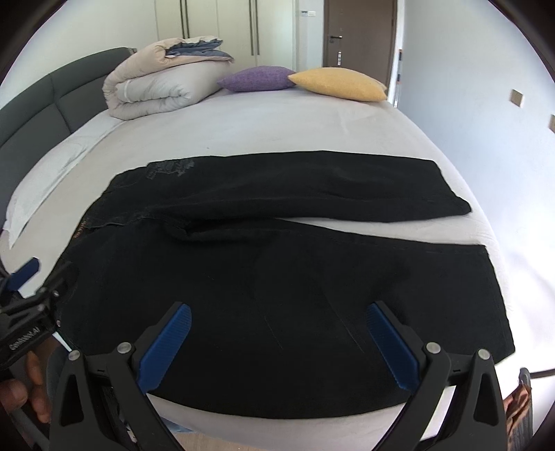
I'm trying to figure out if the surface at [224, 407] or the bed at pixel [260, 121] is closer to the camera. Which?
The surface at [224, 407]
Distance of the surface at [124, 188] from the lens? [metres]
0.356 m
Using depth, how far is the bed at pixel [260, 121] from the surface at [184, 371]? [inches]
25.6 in
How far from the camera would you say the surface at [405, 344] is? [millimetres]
71 mm
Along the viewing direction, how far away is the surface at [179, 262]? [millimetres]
238 mm
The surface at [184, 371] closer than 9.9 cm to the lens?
No
